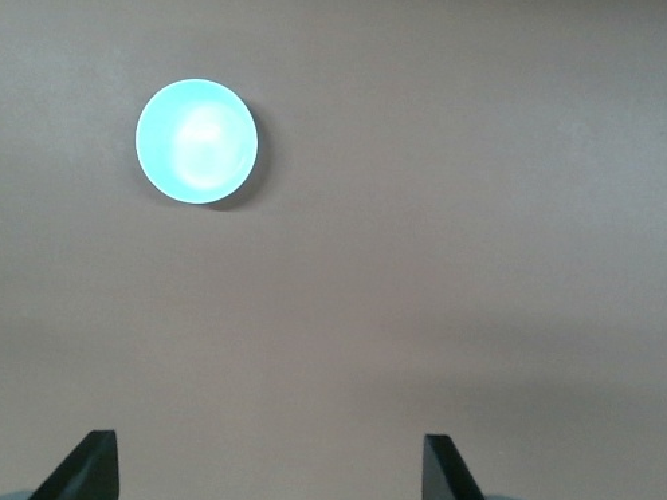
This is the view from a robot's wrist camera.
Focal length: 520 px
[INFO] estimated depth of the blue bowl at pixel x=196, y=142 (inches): 21
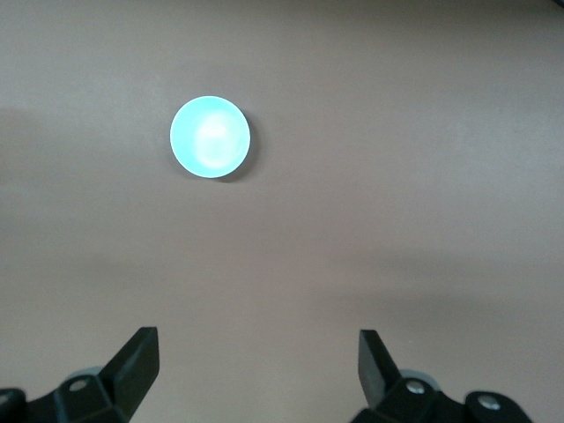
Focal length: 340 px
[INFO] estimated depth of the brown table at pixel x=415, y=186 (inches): 22
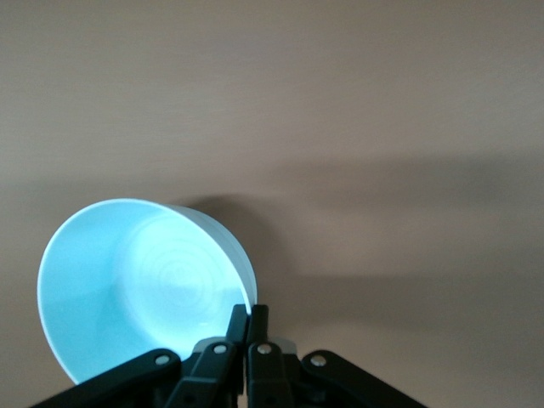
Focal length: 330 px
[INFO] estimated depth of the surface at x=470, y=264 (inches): 8
